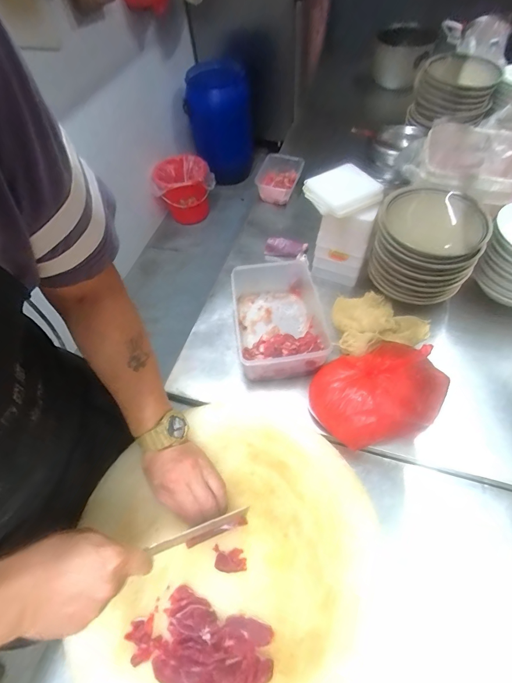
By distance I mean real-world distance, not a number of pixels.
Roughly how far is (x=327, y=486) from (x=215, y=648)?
23.4cm

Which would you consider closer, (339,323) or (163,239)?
(339,323)

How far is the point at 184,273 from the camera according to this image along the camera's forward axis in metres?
2.140

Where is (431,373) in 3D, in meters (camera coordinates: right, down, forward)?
(0.303, 0.056, 0.572)

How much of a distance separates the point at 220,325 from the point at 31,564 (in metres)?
0.508

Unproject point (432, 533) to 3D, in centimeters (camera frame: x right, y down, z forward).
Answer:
(28.1, 30.6, 52.7)

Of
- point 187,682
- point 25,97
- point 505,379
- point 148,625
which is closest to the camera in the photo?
point 25,97

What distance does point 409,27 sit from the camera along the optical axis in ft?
4.237

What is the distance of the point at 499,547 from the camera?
19.69 inches

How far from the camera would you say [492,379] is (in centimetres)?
62.3

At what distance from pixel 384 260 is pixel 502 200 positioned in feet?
0.870

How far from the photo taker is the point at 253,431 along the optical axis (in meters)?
0.540

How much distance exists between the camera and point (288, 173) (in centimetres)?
102.2

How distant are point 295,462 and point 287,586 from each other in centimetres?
15.5

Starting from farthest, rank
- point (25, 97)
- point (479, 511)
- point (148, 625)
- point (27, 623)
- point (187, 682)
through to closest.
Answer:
1. point (479, 511)
2. point (148, 625)
3. point (187, 682)
4. point (27, 623)
5. point (25, 97)

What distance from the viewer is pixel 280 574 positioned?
43.8cm

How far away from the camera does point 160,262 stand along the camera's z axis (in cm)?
216.7

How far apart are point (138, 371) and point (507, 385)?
2.082 feet

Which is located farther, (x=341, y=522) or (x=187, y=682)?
(x=341, y=522)

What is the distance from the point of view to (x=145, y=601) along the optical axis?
44.0cm

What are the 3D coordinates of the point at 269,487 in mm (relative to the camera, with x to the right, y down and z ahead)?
(21, 221, 500)

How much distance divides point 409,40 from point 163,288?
1.694 metres

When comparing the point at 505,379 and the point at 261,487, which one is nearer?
the point at 261,487
